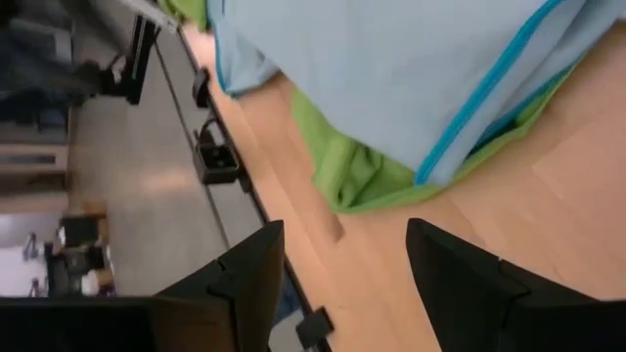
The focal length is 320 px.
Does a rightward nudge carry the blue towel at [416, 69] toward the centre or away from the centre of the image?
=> Away from the centre.
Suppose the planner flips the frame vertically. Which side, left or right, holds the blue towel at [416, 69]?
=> Right.
